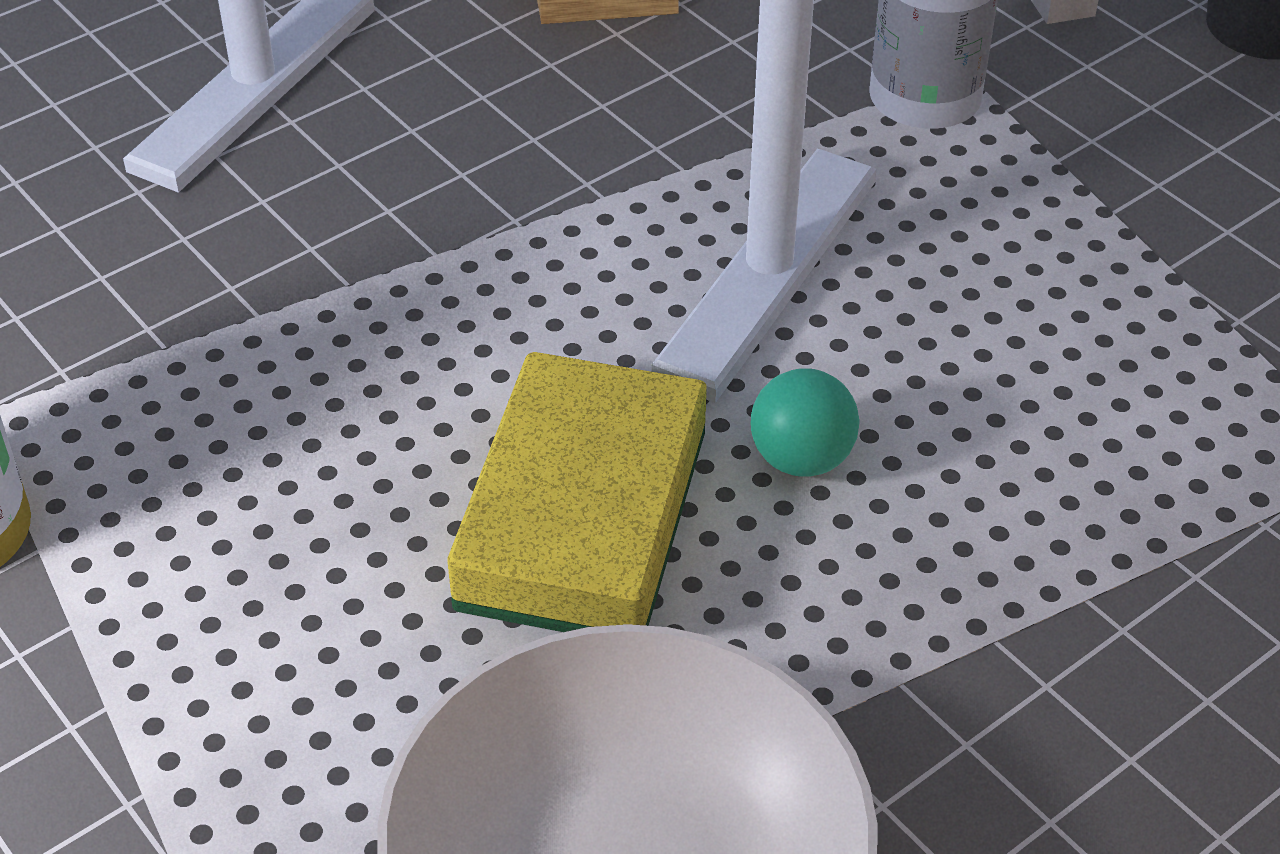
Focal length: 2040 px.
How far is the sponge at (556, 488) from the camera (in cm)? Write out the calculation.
Physical size ≈ 7.7 cm
Edge pixels: (483, 467), (677, 524)
Apparent size = √((677 - 483)² + (524 - 467)²) = 202 px
Depth = focal length × physical size / apparent size = 2040 × 7.7 / 202 = 77.8 cm
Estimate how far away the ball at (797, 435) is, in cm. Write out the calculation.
Physical size ≈ 4.2 cm
Edge pixels: (780, 470), (828, 374)
Apparent size = √((828 - 780)² + (470 - 374)²) = 107 px
Depth = focal length × physical size / apparent size = 2040 × 4.2 / 107 = 80.1 cm
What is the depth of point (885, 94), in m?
0.96
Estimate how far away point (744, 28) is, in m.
1.02
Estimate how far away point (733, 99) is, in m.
0.98
